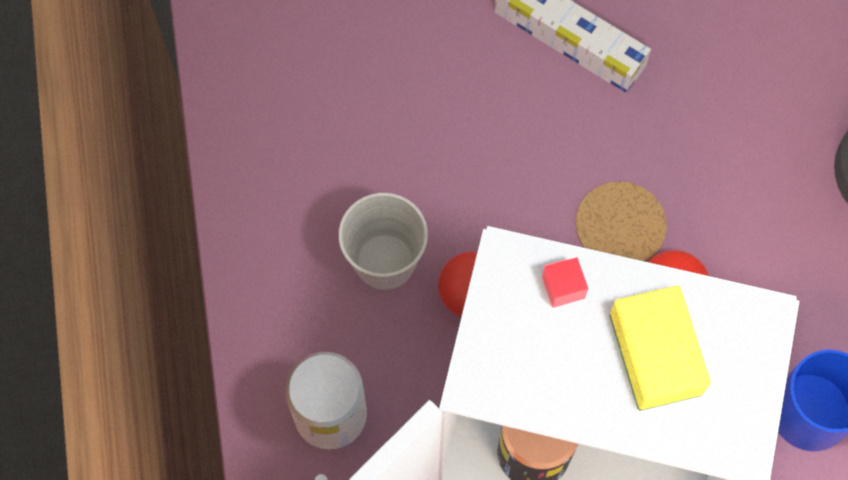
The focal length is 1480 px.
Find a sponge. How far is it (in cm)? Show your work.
Position in the image: (659, 348)
Edges: (643, 293), (676, 402)
Size in the image = sqrt((676 - 643)**2 + (402 - 293)**2) = 114 px
Real size ~ 9.1 cm
Distance from the camera = focal length * real size / size in the image = 1480 * 9.1 / 114 = 118.1 cm
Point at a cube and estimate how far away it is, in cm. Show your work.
Position in the image: (565, 282)
Edges: (558, 262), (571, 302)
Size in the image = sqrt((571 - 558)**2 + (302 - 262)**2) = 42 px
Real size ~ 3.5 cm
Distance from the camera = focal length * real size / size in the image = 1480 * 3.5 / 42 = 123.3 cm
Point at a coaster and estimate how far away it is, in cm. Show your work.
Position in the image: (621, 221)
Edges: (578, 208), (665, 229)
Size in the image = sqrt((665 - 578)**2 + (229 - 208)**2) = 89 px
Real size ~ 9.6 cm
Distance from the camera = focal length * real size / size in the image = 1480 * 9.6 / 89 = 159.6 cm
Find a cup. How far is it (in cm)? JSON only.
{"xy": [383, 239], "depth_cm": 157.5}
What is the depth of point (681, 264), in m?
1.500
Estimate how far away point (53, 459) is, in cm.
231.4
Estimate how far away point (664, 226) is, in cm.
158.0
